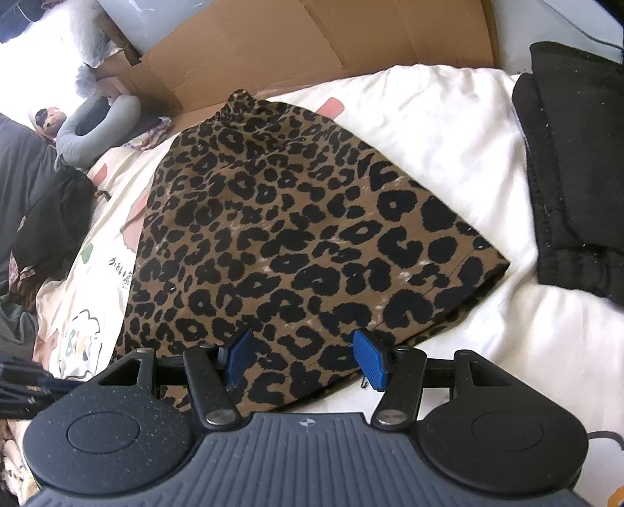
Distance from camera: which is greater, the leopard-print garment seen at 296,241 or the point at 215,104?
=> the point at 215,104
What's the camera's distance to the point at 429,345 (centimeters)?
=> 15.8 centimeters
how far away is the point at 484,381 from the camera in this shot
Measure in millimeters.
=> 73 millimeters
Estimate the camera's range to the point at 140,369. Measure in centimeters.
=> 7.1 centimeters
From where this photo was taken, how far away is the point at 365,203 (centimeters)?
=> 22.3 centimeters
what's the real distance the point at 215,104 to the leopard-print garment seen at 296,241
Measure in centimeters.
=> 58.3 centimeters
